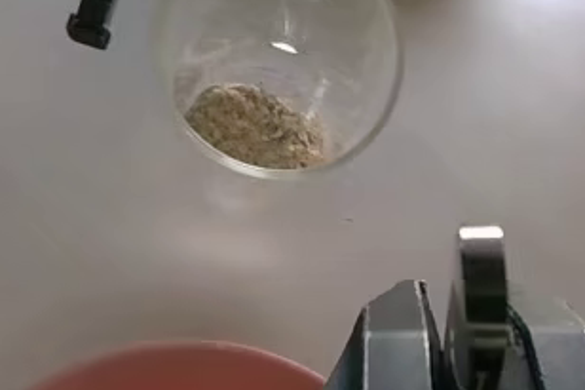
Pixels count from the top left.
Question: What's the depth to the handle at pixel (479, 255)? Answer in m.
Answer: 0.075 m

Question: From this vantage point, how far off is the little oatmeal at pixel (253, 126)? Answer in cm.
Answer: 32.5 cm

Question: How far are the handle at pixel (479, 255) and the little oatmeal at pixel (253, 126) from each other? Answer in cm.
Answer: 26.4 cm

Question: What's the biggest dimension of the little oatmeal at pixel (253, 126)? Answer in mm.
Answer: 58 mm

